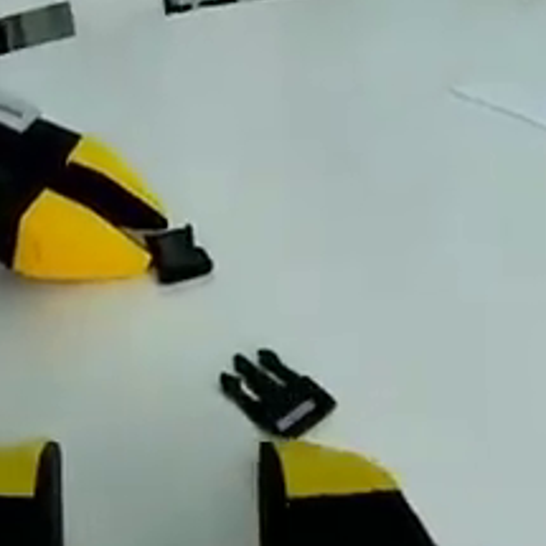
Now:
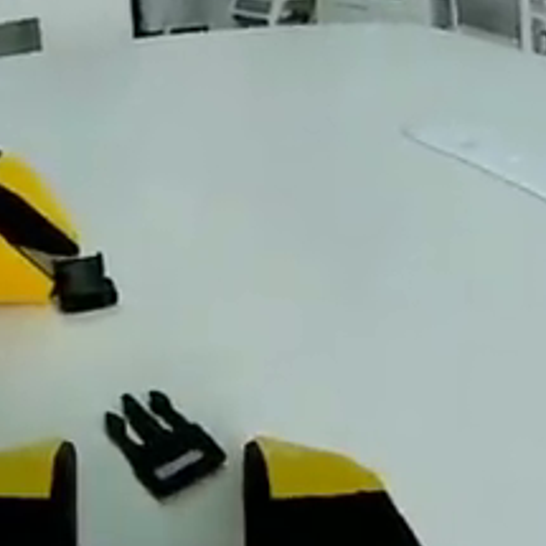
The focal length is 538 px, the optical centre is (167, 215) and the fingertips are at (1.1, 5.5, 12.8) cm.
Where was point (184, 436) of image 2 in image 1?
[297, 388]
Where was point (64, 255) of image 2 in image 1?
[155, 229]
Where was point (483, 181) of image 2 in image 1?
[532, 135]
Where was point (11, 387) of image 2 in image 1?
[114, 359]
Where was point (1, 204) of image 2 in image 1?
[90, 184]
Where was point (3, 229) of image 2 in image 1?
[98, 208]
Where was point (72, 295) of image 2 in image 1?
[167, 267]
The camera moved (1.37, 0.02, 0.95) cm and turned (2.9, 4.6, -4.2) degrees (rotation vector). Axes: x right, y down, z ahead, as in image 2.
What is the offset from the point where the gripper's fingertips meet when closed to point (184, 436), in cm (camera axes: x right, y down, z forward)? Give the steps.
Match in image 1: (297, 388)
Lens distortion: too large to triangulate
Depth ~ 13.3 cm
Right of the camera ~ 0.5 cm
Down from the camera ~ 5.8 cm
From the fingertips = (right, down, depth) - fingertips = (0.5, 5.8, 13.3) - (1.1, 5.5, 12.8) = (-0.6, 0.3, 0.5) cm
Between the fingers? maybe
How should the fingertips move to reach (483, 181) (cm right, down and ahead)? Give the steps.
Match in image 1: (532, 135)
Lens distortion: too large to triangulate
Depth ~ 27.1 cm
Right of the camera ~ 18.3 cm
Down from the camera ~ -1.9 cm
From the fingertips = (right, down, depth) - fingertips = (18.3, -1.9, 27.1) - (1.1, 5.5, 12.8) = (17.2, -7.4, 14.3) cm
Between the fingers? no
